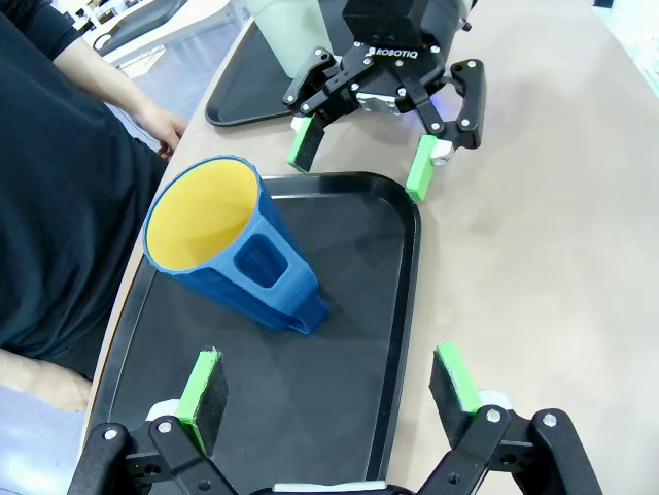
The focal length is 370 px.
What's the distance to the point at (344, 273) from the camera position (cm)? Close to 28.6 cm.
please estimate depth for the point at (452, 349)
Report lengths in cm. 12.7 cm from the camera.
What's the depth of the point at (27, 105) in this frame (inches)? I'd estimate 11.3 in.
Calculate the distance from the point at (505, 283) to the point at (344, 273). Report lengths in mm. About 121 mm apart.
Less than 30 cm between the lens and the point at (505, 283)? yes
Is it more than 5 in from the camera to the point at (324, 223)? yes
